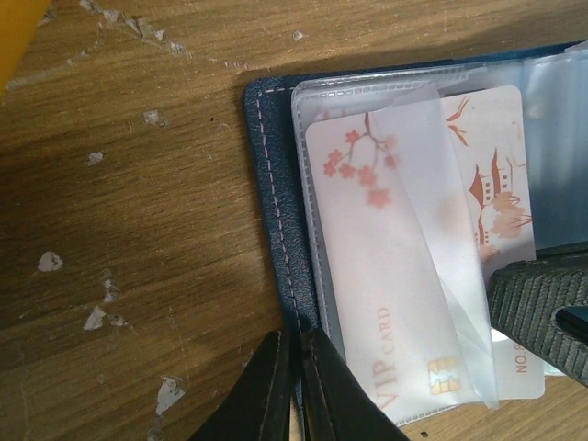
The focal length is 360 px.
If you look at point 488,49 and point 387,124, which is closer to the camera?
point 387,124

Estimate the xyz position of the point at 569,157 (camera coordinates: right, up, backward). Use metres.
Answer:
(0.090, 0.022, -0.116)

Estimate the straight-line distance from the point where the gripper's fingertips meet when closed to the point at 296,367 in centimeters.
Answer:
0.5

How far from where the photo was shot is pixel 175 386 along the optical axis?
0.089m

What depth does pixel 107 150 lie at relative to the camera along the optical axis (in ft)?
0.259

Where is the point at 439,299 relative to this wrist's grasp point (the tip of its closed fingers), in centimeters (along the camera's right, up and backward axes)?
(3.8, 1.4, -0.1)

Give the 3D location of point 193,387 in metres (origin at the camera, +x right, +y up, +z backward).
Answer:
(-0.025, -0.041, -0.091)

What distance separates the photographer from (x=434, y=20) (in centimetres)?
10.3

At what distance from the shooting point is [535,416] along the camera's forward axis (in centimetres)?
13.5

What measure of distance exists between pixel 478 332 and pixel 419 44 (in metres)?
0.082

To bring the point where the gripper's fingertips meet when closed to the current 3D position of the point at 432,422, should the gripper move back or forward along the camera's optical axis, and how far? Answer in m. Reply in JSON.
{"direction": "forward", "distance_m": 0.023}

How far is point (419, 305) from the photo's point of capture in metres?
0.095

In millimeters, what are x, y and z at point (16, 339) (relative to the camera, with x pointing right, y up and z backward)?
(-60, -25, -77)

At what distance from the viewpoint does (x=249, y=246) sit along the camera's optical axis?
0.092 m

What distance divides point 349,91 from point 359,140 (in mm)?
13

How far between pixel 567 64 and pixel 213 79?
0.109 m

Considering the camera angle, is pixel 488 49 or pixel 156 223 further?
pixel 488 49

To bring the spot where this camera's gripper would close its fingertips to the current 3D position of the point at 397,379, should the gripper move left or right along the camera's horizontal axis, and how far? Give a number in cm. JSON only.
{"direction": "right", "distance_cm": 2.8}

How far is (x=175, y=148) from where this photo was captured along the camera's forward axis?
0.274 feet

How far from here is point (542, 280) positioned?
0.086 m

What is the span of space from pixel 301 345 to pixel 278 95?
0.065 m

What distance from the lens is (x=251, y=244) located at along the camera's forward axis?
92mm

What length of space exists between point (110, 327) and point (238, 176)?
0.046 m

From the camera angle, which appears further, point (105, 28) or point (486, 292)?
point (486, 292)

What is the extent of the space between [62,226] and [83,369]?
0.109 feet
